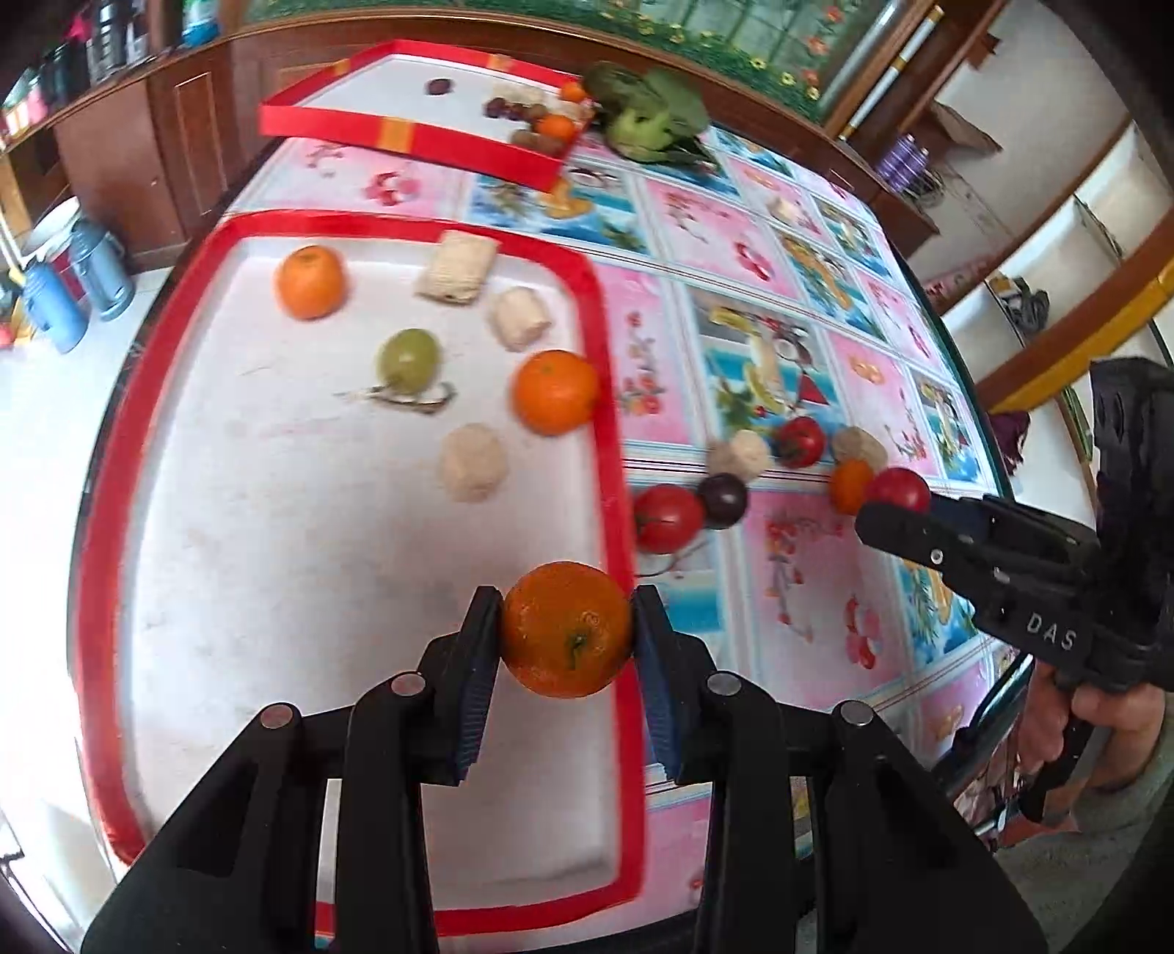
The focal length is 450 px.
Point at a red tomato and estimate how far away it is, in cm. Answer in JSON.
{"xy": [670, 514], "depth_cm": 17.8}
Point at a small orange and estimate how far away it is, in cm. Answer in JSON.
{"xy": [564, 617], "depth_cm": 10.2}
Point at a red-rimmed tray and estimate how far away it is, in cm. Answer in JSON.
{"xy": [385, 117], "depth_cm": 22.6}
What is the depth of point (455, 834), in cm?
12.6
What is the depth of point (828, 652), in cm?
20.6
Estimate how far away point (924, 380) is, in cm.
37.2
